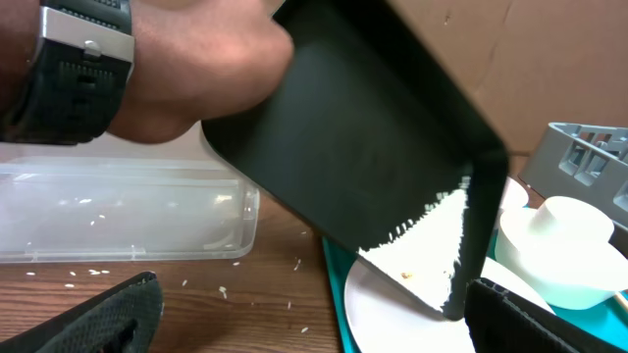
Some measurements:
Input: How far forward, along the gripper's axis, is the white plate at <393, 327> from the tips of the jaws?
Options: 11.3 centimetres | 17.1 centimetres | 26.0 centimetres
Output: 11.3 centimetres
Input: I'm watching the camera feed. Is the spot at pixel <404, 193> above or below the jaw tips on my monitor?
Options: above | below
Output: above
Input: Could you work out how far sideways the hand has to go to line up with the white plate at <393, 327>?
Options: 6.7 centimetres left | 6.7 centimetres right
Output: 6.7 centimetres right
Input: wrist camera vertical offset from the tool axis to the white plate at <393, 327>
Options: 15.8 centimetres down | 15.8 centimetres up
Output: 15.8 centimetres down
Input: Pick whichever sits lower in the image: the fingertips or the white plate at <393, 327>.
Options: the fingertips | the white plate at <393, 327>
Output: the white plate at <393, 327>
